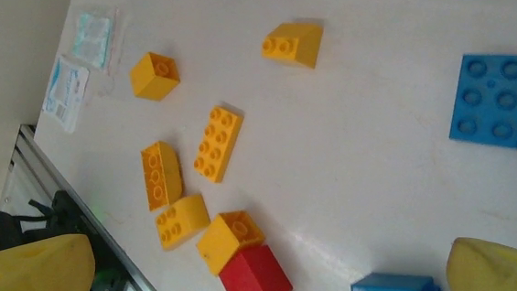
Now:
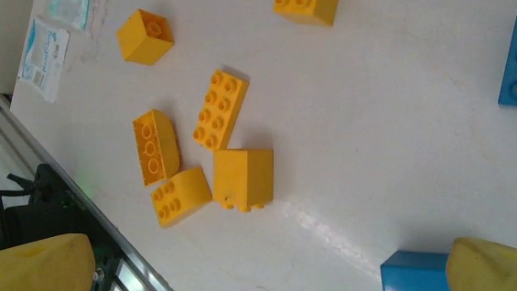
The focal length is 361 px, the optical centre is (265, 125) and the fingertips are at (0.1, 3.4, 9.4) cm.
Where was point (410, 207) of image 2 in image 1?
[381, 232]
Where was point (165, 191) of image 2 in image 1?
[167, 216]
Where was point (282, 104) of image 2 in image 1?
[272, 137]
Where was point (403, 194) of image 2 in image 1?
[375, 220]
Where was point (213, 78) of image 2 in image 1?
[212, 113]
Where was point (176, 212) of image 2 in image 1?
[176, 236]
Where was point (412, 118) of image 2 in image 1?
[382, 150]
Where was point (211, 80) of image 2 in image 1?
[210, 115]
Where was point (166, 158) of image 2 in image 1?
[170, 186]
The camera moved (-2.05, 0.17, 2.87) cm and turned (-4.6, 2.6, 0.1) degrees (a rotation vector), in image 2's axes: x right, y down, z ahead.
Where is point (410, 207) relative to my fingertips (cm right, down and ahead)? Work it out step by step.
In image 1: (381, 232)
Lens distortion: small
Without the rotation = (381, 232) rotated by (4.6, -2.6, -0.1) degrees = (361, 200)
Disparity in x = 361 - 410 = -49 px
Pixels from centre = 361 - 265 = 96 px
Depth = (focal length * move right - pixels from centre * move ahead) / disparity = (361 * (-2.05) - 96 * 2.87) / (-49) = (-740.05 - 275.52) / (-49) = -1015.57 / (-49) = 20.7 cm
Right of the camera = (x - centre x) * depth / focal length = (410 - 265) * 20.7 / 361 = 8.3 cm
Down from the camera = (y - centre y) * depth / focal length = (207 - 125) * 20.7 / 361 = 4.7 cm
Offset = (right, down, depth) - fingertips = (8.3, 4.7, 20.7) - (0.1, 3.4, 9.4) = (8.2, 1.3, 11.3) cm
If I closed now, would that point be between the fingertips? no
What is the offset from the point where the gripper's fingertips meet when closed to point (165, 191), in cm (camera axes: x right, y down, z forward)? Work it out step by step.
In image 1: (167, 216)
Lens distortion: small
Without the rotation = (167, 216) rotated by (4.6, -2.6, -0.1) degrees = (151, 187)
Disparity in x = 151 - 165 = -14 px
Pixels from centre = 151 - 265 = -114 px
Depth = (focal length * move right - pixels from centre * move ahead) / disparity = (361 * (-2.05) - (-114) * 2.87) / (-14) = (-740.05 - (-327.18)) / (-14) = -412.87 / (-14) = 29.5 cm
Right of the camera = (x - centre x) * depth / focal length = (165 - 265) * 29.5 / 361 = -8.2 cm
Down from the camera = (y - centre y) * depth / focal length = (191 - 125) * 29.5 / 361 = 5.4 cm
Offset = (right, down, depth) - fingertips = (-8.2, 5.4, 29.5) - (0.1, 3.4, 9.4) = (-8.3, 2.0, 20.1) cm
If I closed now, would that point be between the fingertips? no
